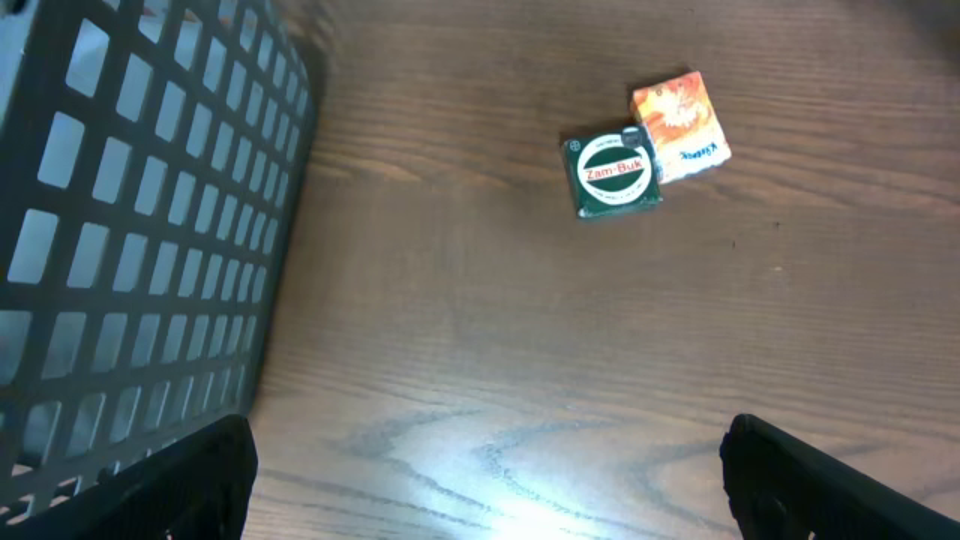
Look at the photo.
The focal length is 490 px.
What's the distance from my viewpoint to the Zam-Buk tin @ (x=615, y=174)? Roughly 37.4 centimetres from the viewpoint.
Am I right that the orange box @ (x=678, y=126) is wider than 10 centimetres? no
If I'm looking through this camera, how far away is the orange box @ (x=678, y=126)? Its depth is about 37.1 centimetres.
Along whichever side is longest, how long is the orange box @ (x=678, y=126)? About 7.4 centimetres.
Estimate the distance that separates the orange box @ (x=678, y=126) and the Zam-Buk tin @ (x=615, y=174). It's about 6.0 centimetres.
